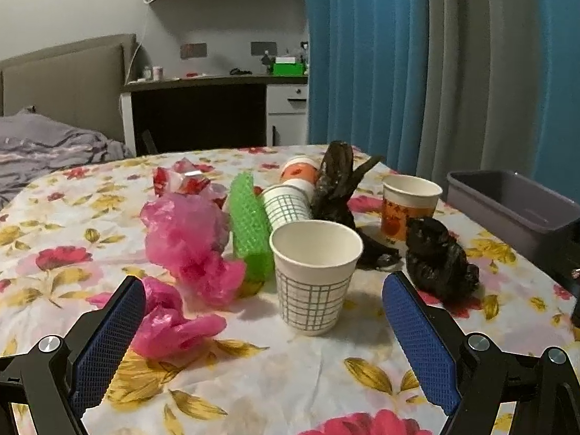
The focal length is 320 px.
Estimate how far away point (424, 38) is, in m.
0.651
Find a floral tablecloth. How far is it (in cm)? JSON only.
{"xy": [247, 410], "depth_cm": 17.8}
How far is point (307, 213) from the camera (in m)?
0.350
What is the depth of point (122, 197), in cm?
51.8
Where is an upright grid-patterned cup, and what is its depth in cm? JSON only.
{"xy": [314, 274], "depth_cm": 21.8}
